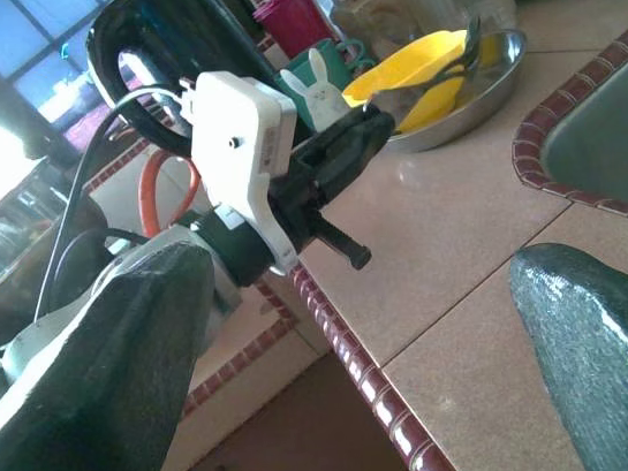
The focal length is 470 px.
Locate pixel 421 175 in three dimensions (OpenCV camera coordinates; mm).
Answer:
(84, -47, 362)

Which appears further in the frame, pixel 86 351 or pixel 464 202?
pixel 464 202

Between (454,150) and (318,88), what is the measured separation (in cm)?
20.7

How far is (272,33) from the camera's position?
826 mm

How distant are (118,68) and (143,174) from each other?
118mm

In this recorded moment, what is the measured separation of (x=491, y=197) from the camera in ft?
0.944

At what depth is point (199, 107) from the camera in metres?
0.219

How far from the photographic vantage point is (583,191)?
24.6 centimetres

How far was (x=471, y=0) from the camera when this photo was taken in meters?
0.446

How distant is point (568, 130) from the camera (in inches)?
12.66

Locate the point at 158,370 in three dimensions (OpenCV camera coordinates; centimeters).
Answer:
(-2.4, 2.1, 7.2)

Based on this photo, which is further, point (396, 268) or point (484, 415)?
point (396, 268)

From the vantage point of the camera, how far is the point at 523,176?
11.14 inches

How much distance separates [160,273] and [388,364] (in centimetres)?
18.4

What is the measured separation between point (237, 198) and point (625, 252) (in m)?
0.179

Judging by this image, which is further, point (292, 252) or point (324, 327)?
point (324, 327)

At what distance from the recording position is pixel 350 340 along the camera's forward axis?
272 millimetres

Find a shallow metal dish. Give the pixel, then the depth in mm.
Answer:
(481, 89), 366 mm
